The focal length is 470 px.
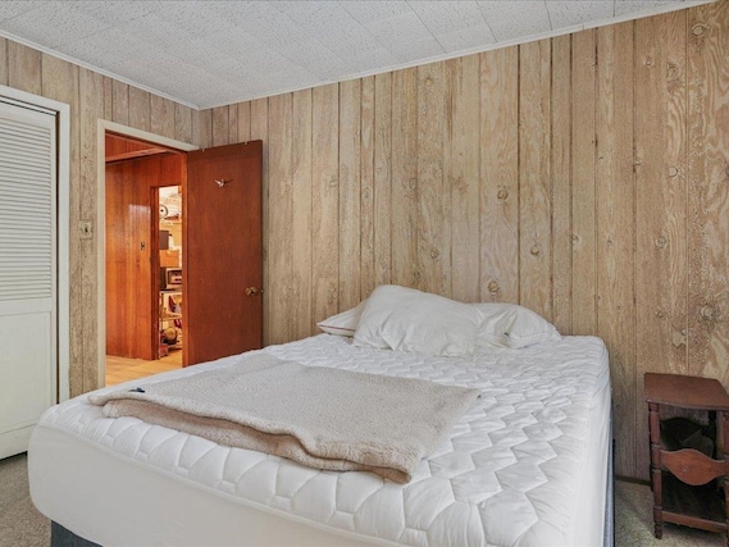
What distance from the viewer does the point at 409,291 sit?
266cm

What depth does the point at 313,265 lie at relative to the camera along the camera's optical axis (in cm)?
334

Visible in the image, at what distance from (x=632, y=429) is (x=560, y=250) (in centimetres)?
100

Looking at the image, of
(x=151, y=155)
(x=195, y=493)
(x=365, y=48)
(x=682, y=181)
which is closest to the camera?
(x=195, y=493)

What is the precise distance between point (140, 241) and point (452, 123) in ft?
13.5

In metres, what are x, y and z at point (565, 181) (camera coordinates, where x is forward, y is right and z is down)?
(2.58, 1.11, -0.51)

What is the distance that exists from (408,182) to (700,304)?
170 centimetres

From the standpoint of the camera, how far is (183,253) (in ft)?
12.6

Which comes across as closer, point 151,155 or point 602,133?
point 602,133

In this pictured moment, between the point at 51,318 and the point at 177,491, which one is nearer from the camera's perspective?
the point at 177,491

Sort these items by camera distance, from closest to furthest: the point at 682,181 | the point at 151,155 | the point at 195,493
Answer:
the point at 195,493
the point at 682,181
the point at 151,155

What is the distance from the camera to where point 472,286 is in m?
2.81

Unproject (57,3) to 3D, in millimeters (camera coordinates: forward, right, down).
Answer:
(2288, -1520, -1336)

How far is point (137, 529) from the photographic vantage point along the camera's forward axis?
3.89 ft

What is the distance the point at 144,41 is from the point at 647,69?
2.76 metres

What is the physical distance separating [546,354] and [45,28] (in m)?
3.11

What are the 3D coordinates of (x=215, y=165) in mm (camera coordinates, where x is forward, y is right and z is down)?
(3614, -1158, -838)

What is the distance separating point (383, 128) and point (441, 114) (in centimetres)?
39

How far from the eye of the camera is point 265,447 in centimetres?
109

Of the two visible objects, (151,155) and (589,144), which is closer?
(589,144)

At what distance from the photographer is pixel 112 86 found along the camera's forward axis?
3174 mm

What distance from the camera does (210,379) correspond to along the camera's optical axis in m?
1.59

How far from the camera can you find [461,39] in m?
2.66
